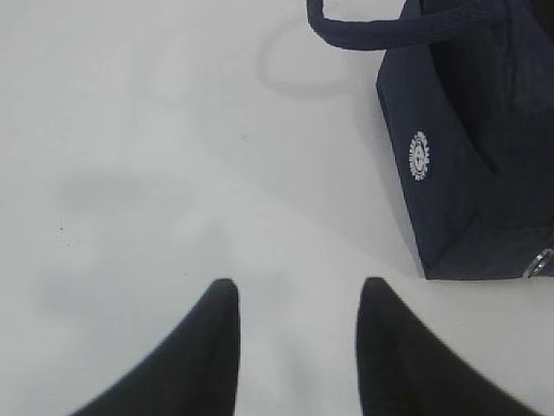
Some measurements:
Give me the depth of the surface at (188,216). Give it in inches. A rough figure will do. 16 inches, roughly.
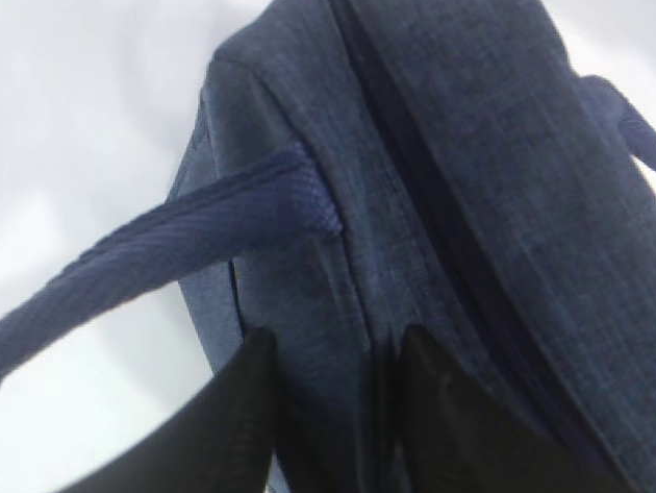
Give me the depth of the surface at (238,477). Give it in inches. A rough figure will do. 3 inches, roughly.
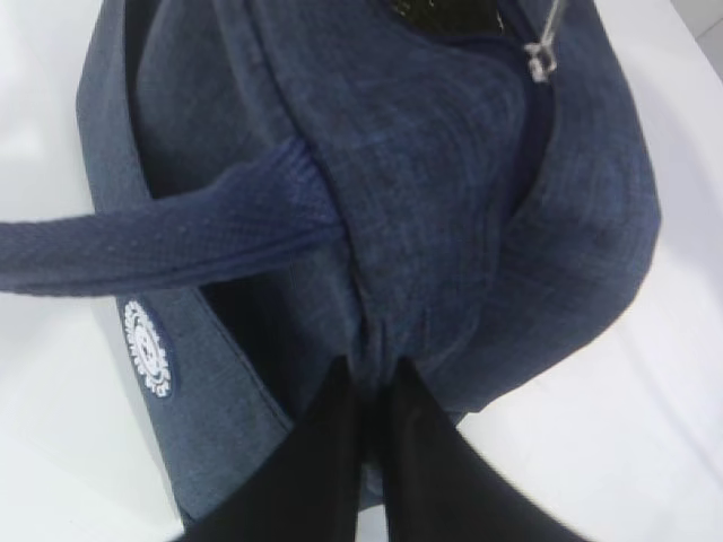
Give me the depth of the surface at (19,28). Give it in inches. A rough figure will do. 12 inches, roughly.
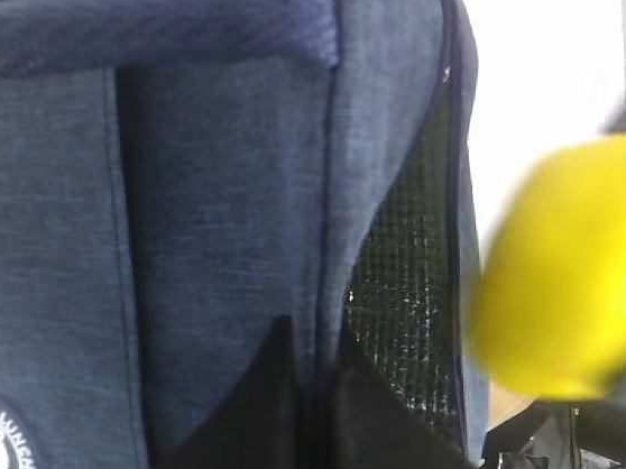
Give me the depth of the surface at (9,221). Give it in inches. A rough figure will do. 5 inches, roughly.
